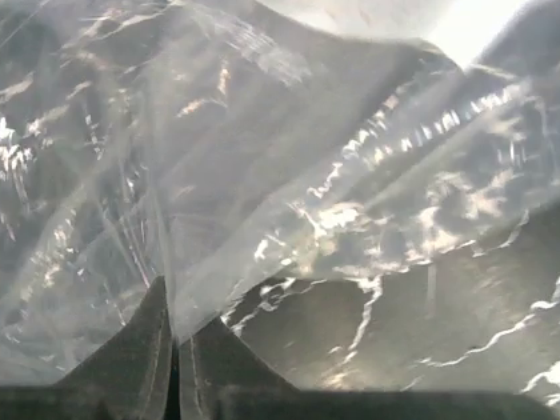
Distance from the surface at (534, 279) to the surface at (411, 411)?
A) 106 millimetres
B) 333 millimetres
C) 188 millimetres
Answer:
B
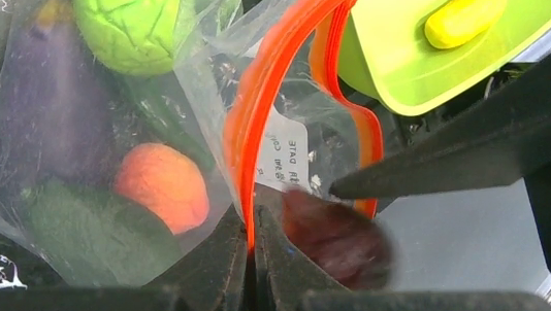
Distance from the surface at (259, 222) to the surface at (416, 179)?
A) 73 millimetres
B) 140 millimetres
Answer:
A
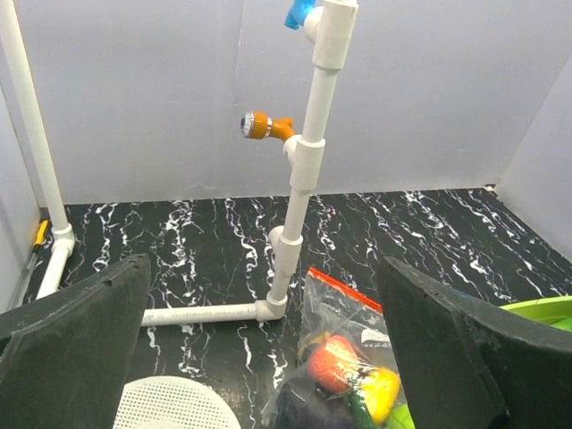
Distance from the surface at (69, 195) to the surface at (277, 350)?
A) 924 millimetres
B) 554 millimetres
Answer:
B
